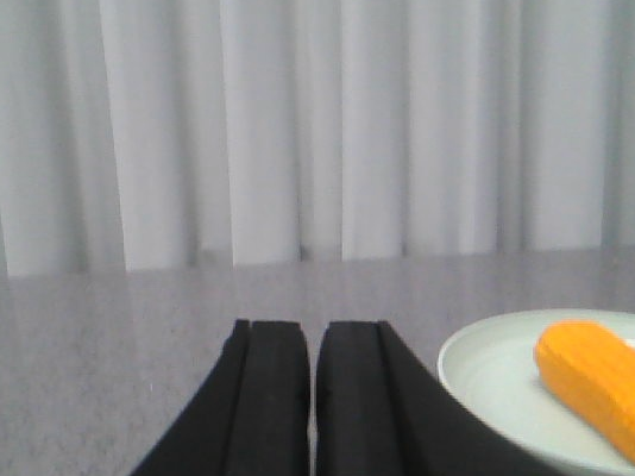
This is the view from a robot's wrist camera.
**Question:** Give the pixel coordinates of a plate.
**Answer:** [492, 377]

